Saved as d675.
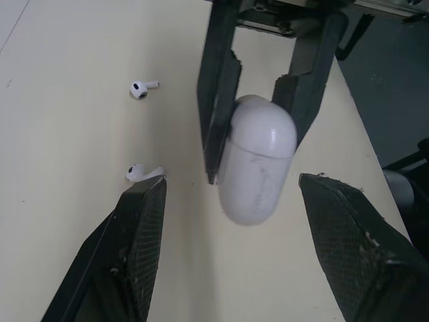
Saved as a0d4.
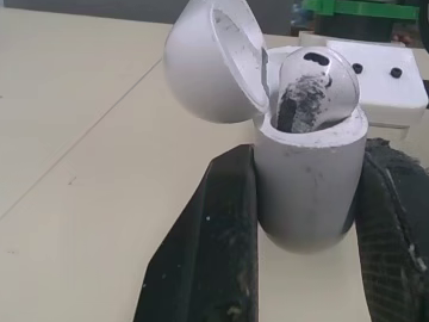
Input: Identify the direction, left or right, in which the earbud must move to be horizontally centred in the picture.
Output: left
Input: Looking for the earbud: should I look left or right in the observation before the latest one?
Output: left
